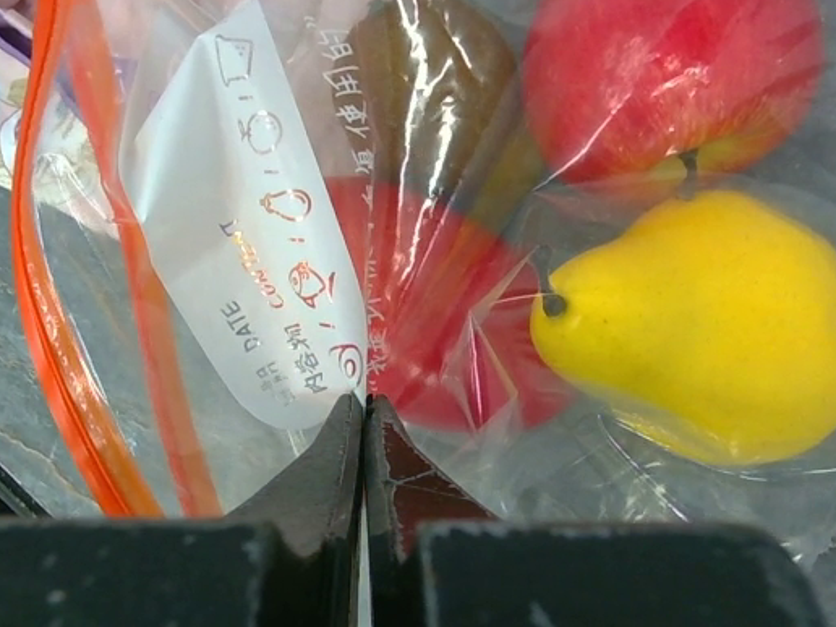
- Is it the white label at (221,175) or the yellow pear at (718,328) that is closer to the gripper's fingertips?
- The white label
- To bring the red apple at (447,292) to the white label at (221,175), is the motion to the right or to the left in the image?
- Left
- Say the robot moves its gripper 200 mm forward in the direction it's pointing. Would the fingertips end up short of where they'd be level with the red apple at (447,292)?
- Nope
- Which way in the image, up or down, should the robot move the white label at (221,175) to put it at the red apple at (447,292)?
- Down
